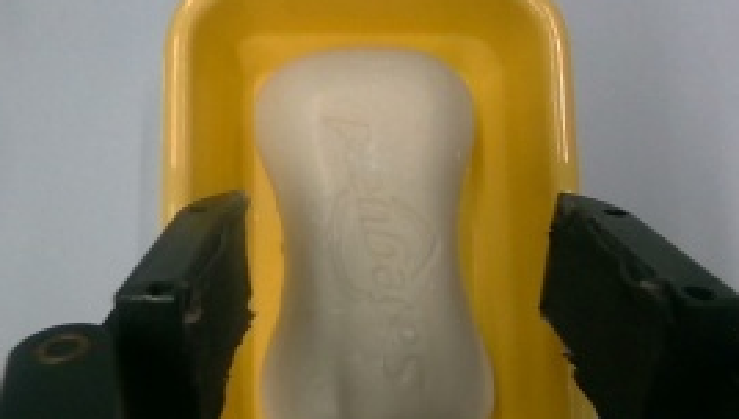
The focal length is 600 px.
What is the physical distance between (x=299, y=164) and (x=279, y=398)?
49mm

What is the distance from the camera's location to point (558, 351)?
13.2 centimetres

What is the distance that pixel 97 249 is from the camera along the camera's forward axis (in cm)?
15.9

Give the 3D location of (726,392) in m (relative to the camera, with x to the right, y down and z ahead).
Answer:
(0.042, 0.021, 0.072)

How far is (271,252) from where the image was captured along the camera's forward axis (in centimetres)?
14.6

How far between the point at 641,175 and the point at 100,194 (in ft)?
0.498

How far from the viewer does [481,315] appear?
0.153 m

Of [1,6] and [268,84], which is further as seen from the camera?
[1,6]

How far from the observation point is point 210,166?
0.456 ft

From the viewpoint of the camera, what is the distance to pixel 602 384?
84 mm

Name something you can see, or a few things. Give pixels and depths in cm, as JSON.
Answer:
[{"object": "soap bar", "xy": [370, 260], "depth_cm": 12.2}]

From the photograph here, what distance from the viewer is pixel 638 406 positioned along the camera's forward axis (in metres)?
0.076

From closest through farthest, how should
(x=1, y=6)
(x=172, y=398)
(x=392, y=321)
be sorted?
(x=172, y=398)
(x=392, y=321)
(x=1, y=6)

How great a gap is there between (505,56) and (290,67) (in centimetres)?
5.5

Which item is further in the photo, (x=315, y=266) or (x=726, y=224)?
(x=726, y=224)

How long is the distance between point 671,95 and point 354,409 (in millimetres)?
131

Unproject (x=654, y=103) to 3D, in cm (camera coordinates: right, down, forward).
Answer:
(8.3, -3.1, 17.8)

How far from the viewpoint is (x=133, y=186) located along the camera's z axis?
162 millimetres
